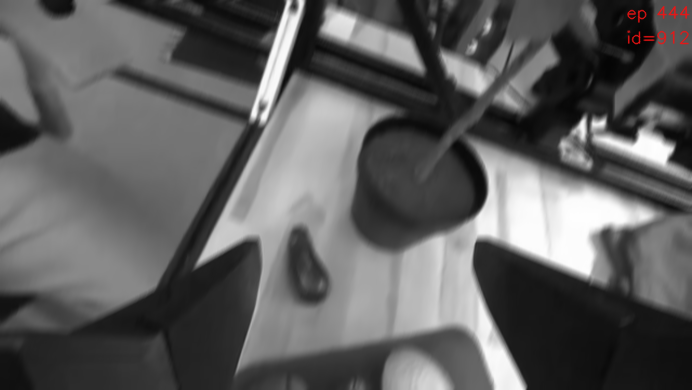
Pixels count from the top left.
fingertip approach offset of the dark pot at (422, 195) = 19.0 centimetres.
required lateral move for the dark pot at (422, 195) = Right.
